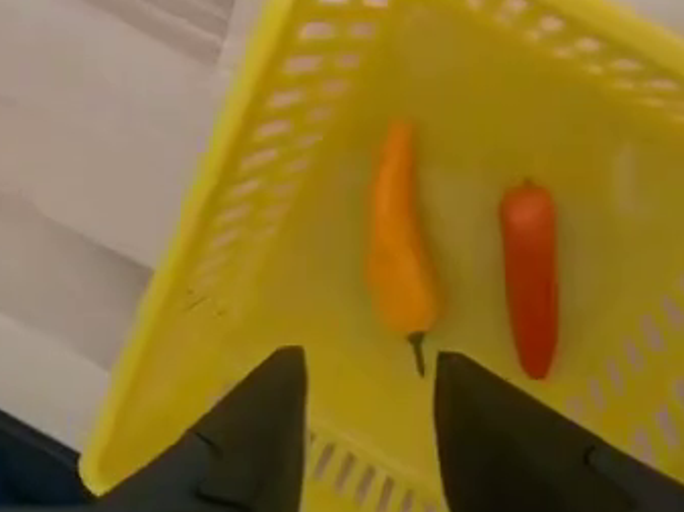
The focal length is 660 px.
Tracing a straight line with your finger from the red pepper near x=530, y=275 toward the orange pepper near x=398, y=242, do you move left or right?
Left.
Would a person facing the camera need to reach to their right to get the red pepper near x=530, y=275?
No.
